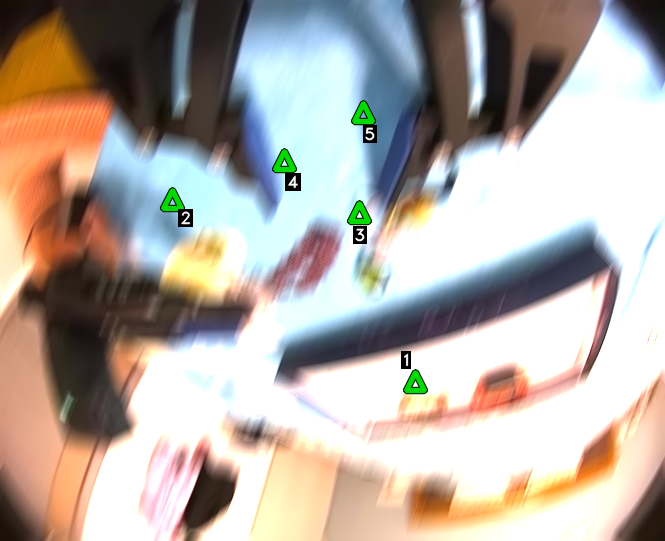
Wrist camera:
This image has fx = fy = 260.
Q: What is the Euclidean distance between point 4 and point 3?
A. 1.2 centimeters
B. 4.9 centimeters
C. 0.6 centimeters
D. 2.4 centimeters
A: B
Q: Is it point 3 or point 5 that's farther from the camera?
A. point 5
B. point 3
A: B
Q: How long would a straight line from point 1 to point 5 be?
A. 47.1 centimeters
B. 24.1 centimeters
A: B
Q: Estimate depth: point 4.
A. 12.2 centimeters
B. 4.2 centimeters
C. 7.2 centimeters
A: A
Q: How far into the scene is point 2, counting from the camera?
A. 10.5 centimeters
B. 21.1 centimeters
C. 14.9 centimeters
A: C
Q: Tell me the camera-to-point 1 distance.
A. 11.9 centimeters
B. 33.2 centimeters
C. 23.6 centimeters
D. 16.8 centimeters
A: C
